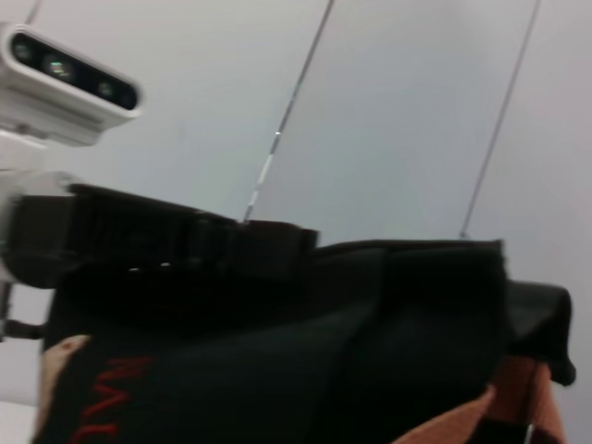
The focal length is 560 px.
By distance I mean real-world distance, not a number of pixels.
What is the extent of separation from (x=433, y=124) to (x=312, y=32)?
0.352 meters

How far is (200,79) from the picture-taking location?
0.853 meters

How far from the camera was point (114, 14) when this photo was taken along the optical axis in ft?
2.502

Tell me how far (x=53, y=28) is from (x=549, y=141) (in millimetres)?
613

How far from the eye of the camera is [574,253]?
0.539 metres

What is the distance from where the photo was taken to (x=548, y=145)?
60.4cm

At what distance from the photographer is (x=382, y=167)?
757mm

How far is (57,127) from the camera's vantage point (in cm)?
24.7

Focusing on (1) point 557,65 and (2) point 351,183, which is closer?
(1) point 557,65

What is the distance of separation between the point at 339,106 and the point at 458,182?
27.6 cm

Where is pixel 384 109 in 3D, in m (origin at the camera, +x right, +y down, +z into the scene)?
(0.117, -0.162, 0.800)

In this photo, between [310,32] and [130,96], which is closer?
[130,96]

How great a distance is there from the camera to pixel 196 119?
2.816ft

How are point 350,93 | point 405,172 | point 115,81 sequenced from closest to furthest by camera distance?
1. point 115,81
2. point 405,172
3. point 350,93

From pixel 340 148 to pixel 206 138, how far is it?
0.693 ft

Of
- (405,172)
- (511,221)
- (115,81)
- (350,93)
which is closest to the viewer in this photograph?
(115,81)

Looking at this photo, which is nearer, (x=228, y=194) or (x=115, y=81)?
(x=115, y=81)

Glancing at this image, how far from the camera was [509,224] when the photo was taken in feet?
1.964

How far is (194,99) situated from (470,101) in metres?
0.403

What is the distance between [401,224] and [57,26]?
1.654 feet

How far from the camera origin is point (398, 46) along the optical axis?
2.731ft

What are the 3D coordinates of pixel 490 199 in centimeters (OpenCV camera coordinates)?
(20.9, -2.7, 62.6)

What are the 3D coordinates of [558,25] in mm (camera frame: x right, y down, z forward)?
(297, -230, 656)
